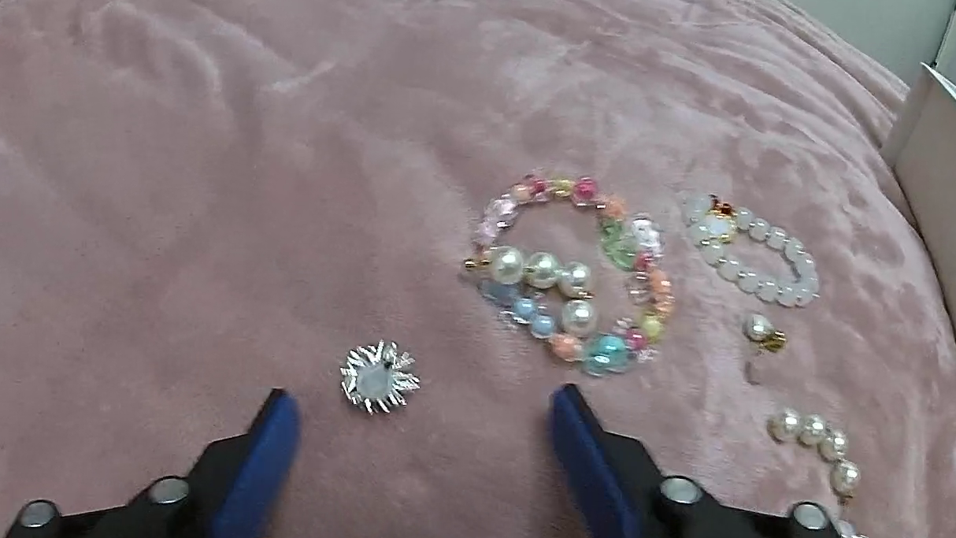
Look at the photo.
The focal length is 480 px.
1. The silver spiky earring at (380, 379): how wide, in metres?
about 0.019 m
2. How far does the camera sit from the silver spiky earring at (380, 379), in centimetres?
about 12.5 cm
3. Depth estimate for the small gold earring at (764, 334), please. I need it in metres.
about 0.148 m
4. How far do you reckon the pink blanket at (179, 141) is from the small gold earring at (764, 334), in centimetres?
about 23.5 cm
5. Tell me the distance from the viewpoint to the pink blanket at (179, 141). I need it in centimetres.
about 16.5 cm
